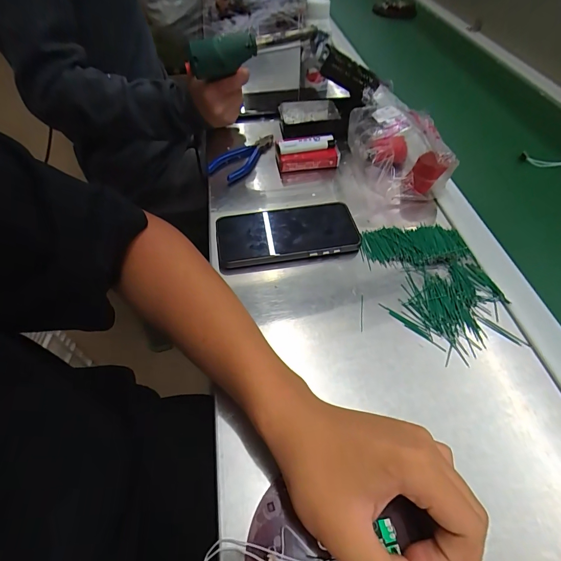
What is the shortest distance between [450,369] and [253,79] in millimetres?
526

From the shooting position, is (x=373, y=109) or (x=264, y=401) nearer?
(x=264, y=401)

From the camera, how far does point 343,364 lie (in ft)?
1.06

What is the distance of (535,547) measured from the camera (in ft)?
0.77

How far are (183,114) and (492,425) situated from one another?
0.58 m

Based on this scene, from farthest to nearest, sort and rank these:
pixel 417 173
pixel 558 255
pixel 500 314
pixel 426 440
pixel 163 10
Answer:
1. pixel 163 10
2. pixel 558 255
3. pixel 417 173
4. pixel 500 314
5. pixel 426 440

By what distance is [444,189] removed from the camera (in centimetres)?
46.0

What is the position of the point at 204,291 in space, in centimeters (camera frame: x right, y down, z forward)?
(-6.4, 0.9, 29.3)

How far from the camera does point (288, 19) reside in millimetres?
961

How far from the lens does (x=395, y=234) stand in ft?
1.37

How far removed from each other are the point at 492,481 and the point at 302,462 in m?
0.16

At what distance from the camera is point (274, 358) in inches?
10.71

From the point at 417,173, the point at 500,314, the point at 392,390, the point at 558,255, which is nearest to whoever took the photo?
the point at 392,390

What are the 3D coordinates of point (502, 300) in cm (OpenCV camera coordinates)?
(22.9, 2.1, 36.1)

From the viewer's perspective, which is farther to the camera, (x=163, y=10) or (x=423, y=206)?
(x=163, y=10)

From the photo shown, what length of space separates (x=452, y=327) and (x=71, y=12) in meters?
0.74

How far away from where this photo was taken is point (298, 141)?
1.646ft

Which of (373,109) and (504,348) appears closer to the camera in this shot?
(504,348)

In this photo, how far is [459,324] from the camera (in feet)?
1.13

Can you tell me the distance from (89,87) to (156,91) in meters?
0.10

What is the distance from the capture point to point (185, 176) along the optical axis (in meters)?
0.71

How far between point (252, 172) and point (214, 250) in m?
0.13

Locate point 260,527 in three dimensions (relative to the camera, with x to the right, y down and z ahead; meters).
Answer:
(-0.014, 0.169, 0.240)
